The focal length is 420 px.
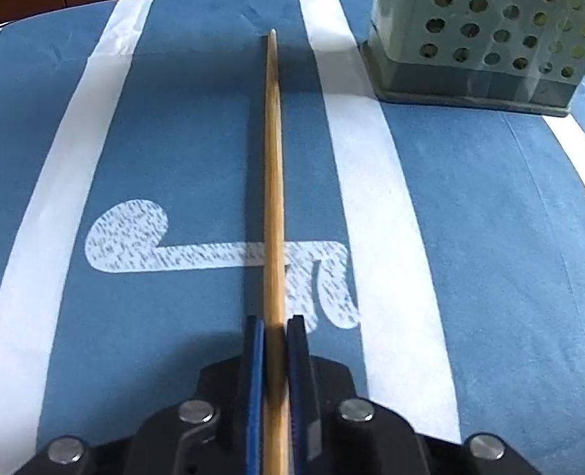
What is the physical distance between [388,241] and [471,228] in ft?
0.12

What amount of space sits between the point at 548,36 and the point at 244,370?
8.09 inches

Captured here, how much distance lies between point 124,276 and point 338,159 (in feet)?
0.32

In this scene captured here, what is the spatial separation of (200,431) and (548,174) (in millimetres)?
194

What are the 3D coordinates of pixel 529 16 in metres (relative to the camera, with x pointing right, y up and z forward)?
(0.114, 0.104, 0.158)

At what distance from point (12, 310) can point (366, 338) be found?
12.7cm

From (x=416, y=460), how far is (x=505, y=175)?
15.5 centimetres

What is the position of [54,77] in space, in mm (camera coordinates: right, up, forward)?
(-140, 95, 208)

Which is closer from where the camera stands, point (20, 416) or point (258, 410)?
point (258, 410)

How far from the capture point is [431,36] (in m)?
0.17

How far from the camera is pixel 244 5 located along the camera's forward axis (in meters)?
0.26

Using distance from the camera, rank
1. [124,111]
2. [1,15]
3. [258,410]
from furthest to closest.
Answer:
[1,15] > [124,111] > [258,410]

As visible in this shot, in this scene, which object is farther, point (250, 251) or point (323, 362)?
point (250, 251)

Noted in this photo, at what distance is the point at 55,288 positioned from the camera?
136 millimetres

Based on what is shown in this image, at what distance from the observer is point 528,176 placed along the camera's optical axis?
7.06 inches

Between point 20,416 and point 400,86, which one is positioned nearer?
point 20,416

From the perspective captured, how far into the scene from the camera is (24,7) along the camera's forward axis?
3.528 ft

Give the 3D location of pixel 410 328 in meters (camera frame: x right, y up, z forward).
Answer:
(0.040, -0.030, 0.135)

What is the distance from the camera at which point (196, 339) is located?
13.0cm

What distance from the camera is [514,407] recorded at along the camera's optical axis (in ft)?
0.39

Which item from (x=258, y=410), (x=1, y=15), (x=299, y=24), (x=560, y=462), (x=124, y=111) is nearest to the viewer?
(x=258, y=410)

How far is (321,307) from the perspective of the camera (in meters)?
0.14

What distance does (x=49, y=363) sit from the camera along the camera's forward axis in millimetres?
120
